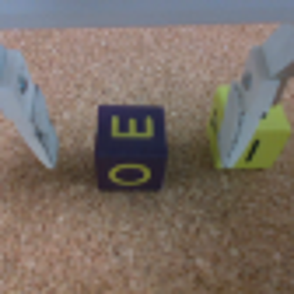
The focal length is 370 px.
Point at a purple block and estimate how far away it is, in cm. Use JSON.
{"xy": [131, 152], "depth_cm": 17.7}
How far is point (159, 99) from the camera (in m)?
0.25
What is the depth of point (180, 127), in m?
0.23
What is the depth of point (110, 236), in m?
0.18
